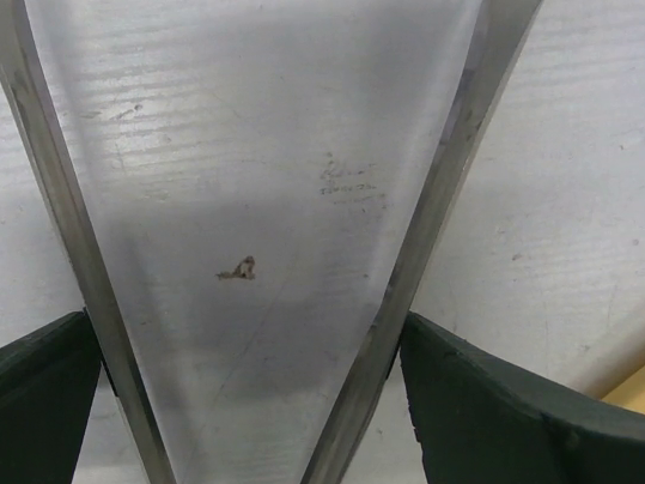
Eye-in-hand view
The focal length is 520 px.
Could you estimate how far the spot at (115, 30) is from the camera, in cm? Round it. 13 cm
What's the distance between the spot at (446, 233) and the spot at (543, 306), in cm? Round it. 4 cm
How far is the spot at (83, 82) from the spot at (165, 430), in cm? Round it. 10 cm
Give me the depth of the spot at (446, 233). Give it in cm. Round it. 15 cm
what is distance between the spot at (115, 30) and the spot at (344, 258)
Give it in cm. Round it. 9 cm
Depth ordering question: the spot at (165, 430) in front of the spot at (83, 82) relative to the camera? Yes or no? no
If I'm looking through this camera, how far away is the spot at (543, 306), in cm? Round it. 16 cm
